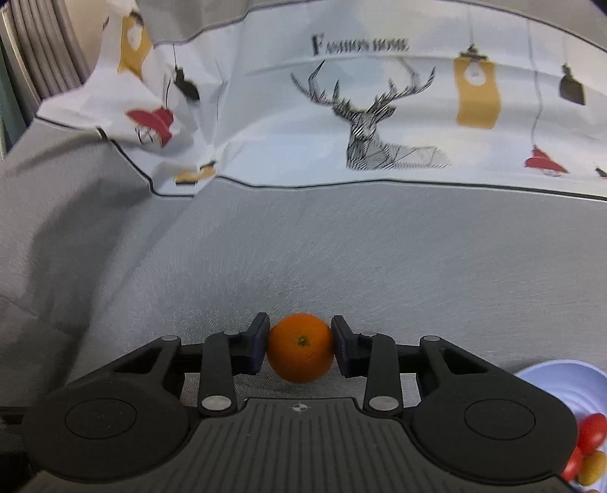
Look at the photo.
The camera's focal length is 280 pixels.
From this vantage point, how far off is the point at 446,154?
30 cm
distance camera the point at 132,221
30 cm
I want to know how far the point at 132,221 is from the point at 435,234.
33 cm
Depth of the point at 519,258 from the viewer?
19 cm
Give the depth of the point at 143,193 relative to the camera.
31 cm
How far is the point at 473,234 from where the picture was taken?
22 cm
